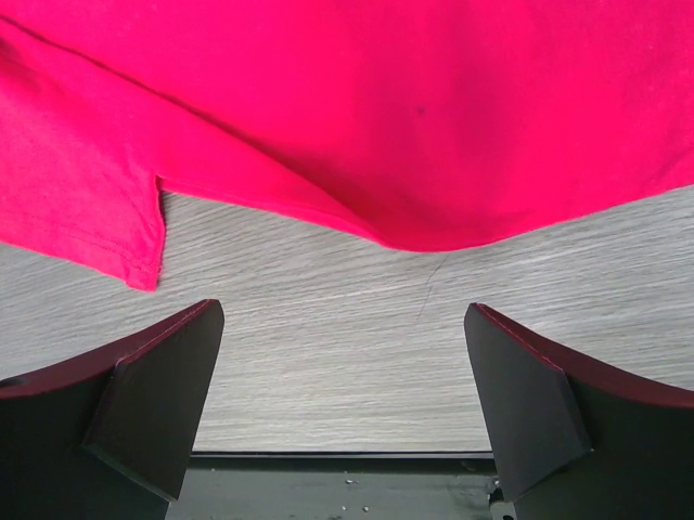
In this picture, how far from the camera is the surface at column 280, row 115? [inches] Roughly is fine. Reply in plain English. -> The picture puts the surface at column 280, row 115 at a depth of 8 inches.
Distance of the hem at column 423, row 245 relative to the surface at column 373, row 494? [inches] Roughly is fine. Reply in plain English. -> The hem at column 423, row 245 lies at a distance from the surface at column 373, row 494 of about 8 inches.
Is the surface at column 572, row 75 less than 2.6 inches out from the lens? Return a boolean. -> false
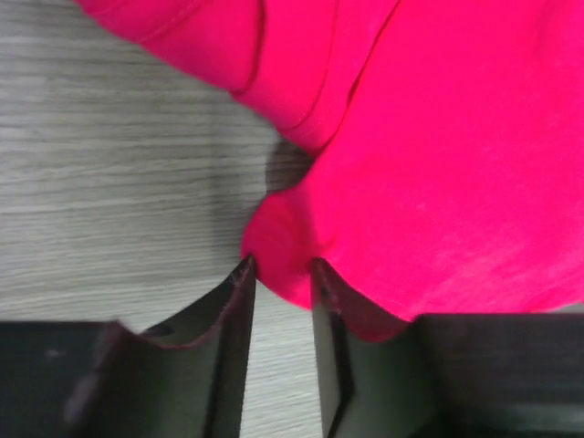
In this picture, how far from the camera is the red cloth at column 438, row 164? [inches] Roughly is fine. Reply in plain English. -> The picture puts the red cloth at column 438, row 164 at a depth of 6 inches.
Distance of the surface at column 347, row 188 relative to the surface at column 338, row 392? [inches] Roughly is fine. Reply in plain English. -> The surface at column 347, row 188 lies at a distance from the surface at column 338, row 392 of about 3 inches.
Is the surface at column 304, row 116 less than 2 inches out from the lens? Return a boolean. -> false
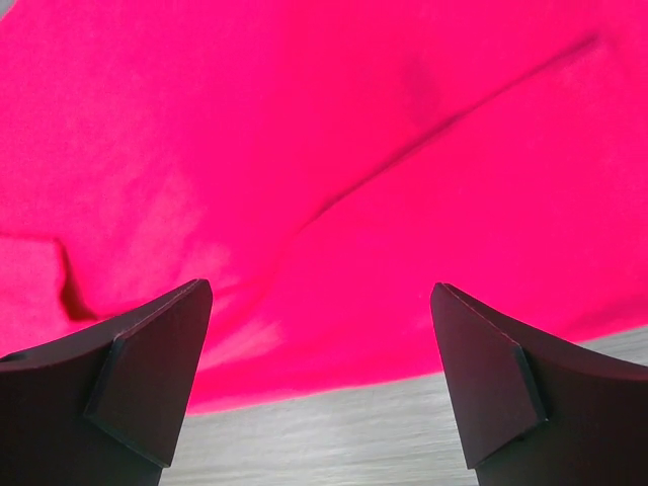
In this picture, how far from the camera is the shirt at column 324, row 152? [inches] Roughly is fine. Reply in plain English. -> The picture puts the shirt at column 324, row 152 at a depth of 9 inches.
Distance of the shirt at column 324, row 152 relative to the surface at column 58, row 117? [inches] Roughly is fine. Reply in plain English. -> The shirt at column 324, row 152 lies at a distance from the surface at column 58, row 117 of about 8 inches.
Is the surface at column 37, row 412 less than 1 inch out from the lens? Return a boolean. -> false
